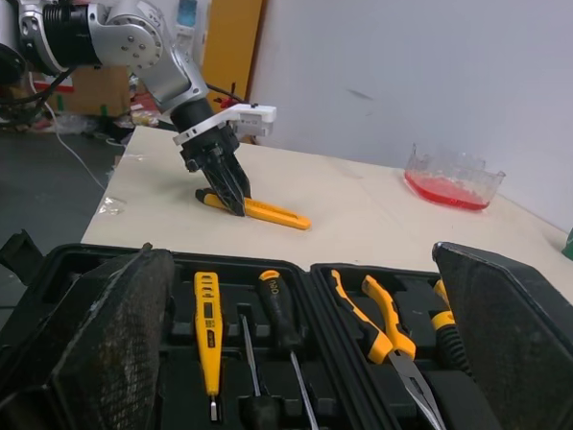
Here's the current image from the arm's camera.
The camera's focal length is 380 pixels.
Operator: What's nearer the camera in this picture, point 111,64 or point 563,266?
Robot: point 111,64
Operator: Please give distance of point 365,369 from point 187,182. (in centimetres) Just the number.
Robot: 34
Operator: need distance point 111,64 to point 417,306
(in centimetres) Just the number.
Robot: 35
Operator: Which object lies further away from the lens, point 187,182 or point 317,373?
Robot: point 187,182
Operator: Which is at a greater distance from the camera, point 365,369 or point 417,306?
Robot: point 417,306
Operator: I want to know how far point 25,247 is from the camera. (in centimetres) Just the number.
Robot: 23
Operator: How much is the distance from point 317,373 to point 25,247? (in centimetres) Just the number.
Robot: 20
